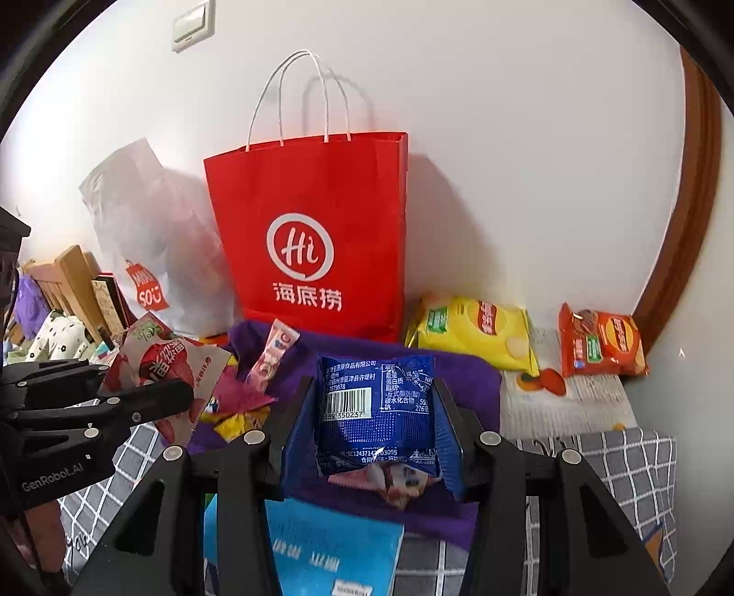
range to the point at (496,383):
11.9 inches.
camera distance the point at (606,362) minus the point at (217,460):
9.8 inches.
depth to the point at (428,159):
12.4 inches.
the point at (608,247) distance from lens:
12.6 inches.
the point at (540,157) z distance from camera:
10.9 inches.
